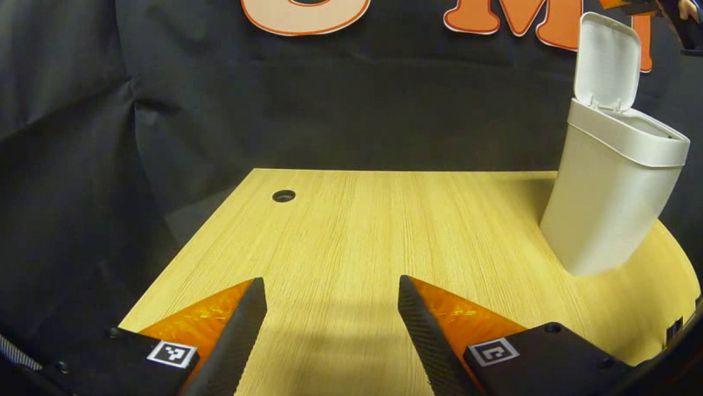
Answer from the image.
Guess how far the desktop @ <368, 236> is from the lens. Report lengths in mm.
434 mm.
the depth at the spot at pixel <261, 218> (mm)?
483 mm.
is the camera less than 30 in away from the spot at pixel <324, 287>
Yes.
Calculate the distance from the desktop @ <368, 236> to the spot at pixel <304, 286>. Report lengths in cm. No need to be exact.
14 cm.
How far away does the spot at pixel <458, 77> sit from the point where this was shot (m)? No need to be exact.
0.46 m.
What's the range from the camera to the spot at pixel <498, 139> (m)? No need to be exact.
0.54 m.
